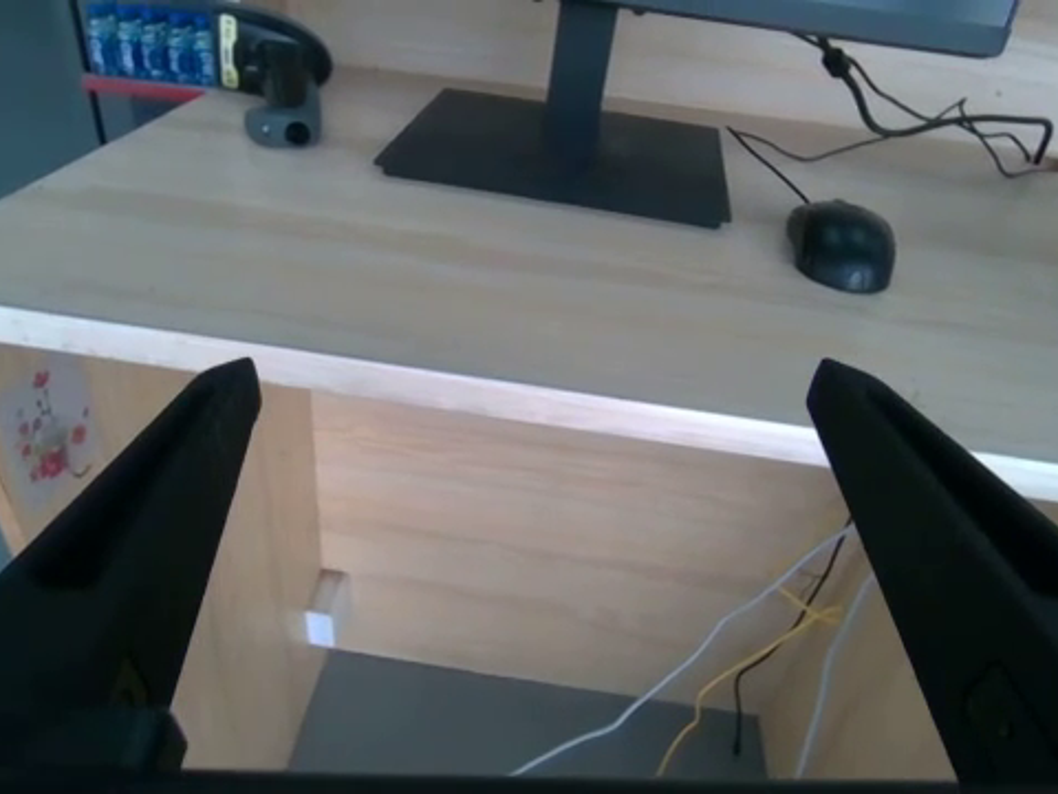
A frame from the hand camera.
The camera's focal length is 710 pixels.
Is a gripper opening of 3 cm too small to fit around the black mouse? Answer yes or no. yes
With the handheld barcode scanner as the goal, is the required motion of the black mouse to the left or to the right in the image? left
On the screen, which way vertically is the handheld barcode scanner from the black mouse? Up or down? up
